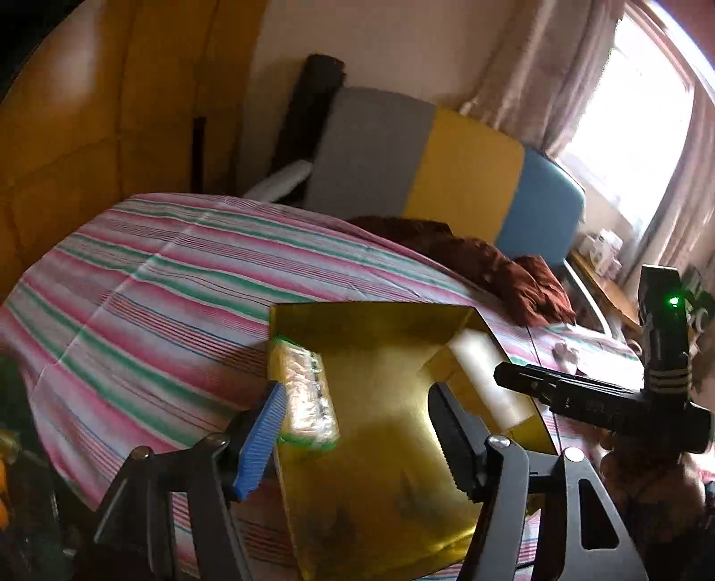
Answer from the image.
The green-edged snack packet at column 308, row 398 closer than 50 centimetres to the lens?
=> yes
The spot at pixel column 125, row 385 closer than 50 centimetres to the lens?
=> yes
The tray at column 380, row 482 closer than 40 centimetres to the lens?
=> yes
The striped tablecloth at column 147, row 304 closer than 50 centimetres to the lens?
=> yes
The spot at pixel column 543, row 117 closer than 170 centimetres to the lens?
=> yes
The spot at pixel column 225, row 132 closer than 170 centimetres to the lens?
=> yes
